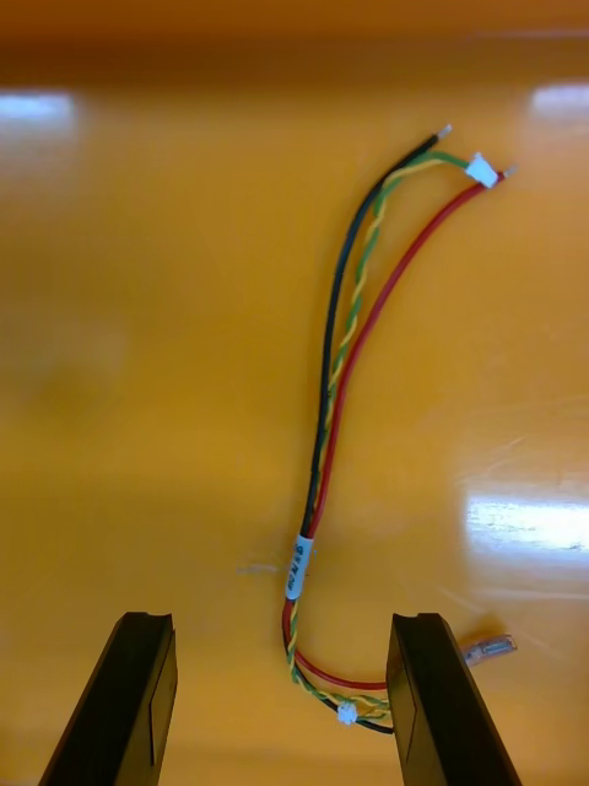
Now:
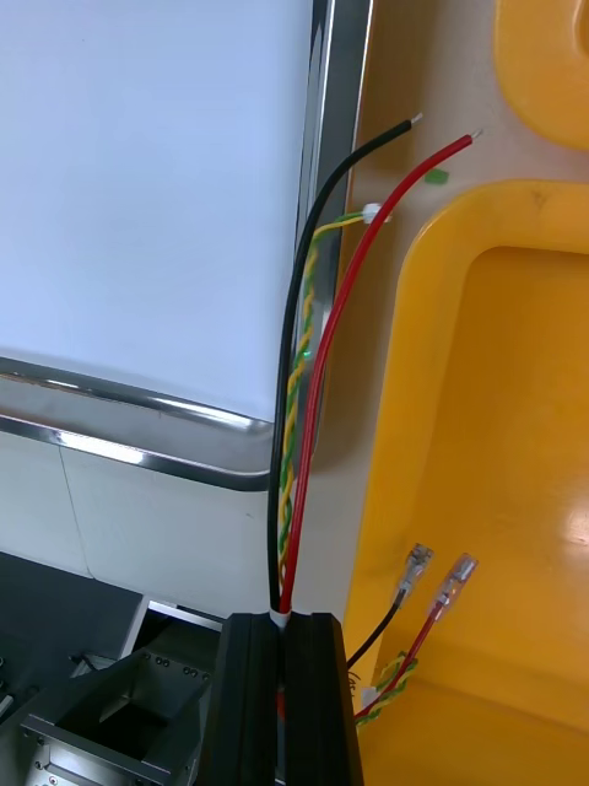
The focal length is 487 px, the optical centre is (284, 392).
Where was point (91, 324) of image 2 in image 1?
out of view
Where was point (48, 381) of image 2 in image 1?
out of view
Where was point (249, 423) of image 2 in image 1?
out of view
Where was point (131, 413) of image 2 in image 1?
out of view
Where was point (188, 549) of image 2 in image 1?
out of view
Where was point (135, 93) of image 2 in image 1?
out of view
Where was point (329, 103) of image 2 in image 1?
out of view
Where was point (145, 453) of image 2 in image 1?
out of view
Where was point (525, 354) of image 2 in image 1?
out of view
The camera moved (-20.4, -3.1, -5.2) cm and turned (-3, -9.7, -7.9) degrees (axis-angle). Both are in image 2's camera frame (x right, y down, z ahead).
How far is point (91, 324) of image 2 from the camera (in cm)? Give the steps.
Same point in image 1: out of view, so can't triangulate
Estimated depth: about 24.0 cm
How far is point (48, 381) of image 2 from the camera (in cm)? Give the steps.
Same point in image 1: out of view, so can't triangulate
Estimated depth: about 25.9 cm
